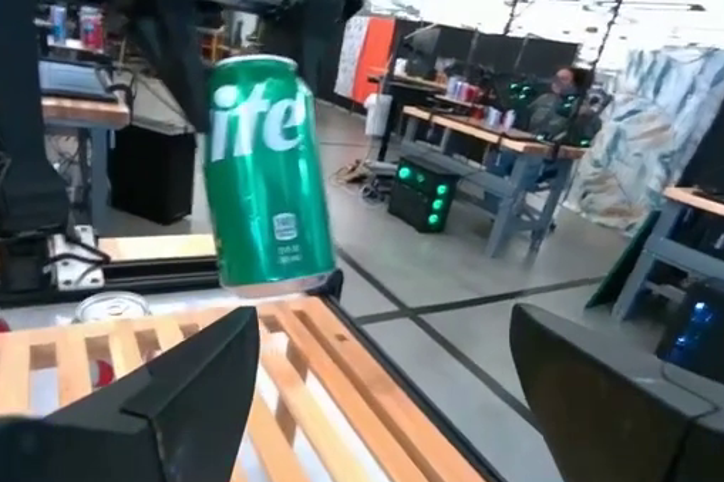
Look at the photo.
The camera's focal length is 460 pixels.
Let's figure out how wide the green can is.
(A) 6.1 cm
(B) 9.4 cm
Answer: (A) 6.1 cm
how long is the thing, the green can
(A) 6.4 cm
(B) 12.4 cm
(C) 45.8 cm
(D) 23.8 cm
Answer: (B) 12.4 cm
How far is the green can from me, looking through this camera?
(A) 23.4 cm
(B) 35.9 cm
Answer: (A) 23.4 cm
